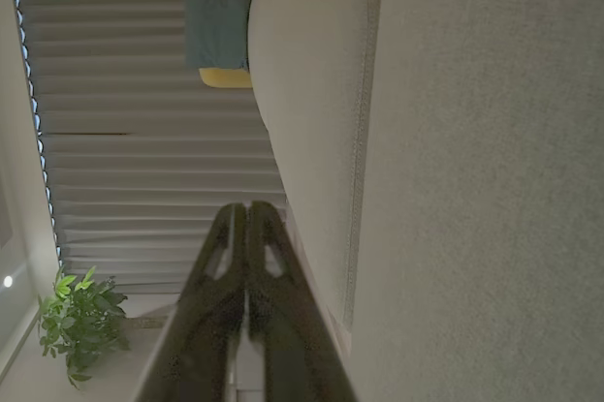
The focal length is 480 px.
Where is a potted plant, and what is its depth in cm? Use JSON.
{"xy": [80, 312], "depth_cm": 357.9}
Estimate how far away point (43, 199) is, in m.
4.086
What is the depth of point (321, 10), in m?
0.732
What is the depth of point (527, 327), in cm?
19.0
